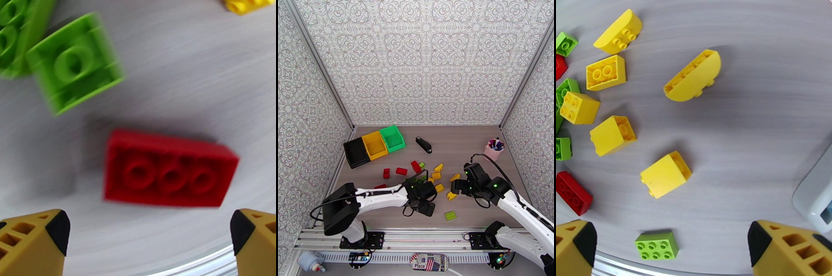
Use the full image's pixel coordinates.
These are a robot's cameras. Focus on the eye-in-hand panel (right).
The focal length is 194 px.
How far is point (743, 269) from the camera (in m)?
0.20
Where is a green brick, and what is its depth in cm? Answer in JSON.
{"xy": [657, 245], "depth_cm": 20.5}
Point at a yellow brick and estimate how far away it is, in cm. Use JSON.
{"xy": [665, 175], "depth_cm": 18.4}
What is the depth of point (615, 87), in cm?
22.7
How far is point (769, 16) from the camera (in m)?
0.17
